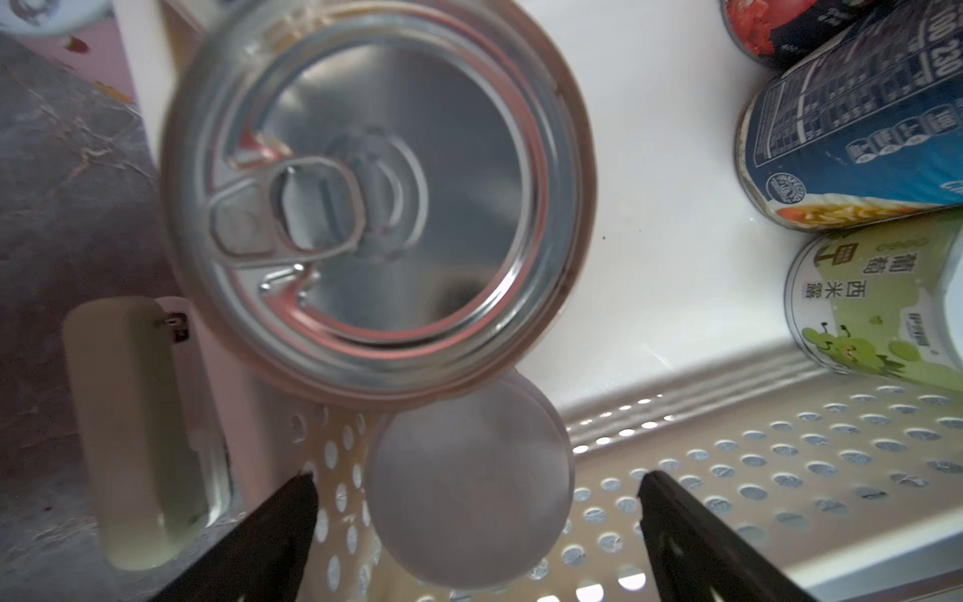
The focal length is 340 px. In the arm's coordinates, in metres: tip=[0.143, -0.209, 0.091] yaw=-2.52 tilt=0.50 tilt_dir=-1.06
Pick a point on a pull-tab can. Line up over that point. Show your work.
Pull-tab can: at (374, 199)
Where the gripper would land: (476, 475)
Error right in the image ≈ -0.023 m
Error up in the image ≈ 0.069 m
Image right, in the arm's axes = (cos(yaw), sin(yaw)) = (cos(-2.52), sin(-2.52)) = (-0.813, -0.582)
Image up, in the arm's axes = (-sin(yaw), cos(yaw)) = (0.582, -0.813)
Move = error right × image right + error up × image up = -0.023 × (-0.813, -0.582) + 0.069 × (0.582, -0.813) = (0.059, -0.043) m
Target = tip + move = (0.143, -0.209) + (0.059, -0.043) = (0.202, -0.252) m
Distance to move = √(0.059² + (-0.043)²) = 0.073 m
Lined up before moving (within 0.02 m)? 0.073 ≥ 0.02, so no
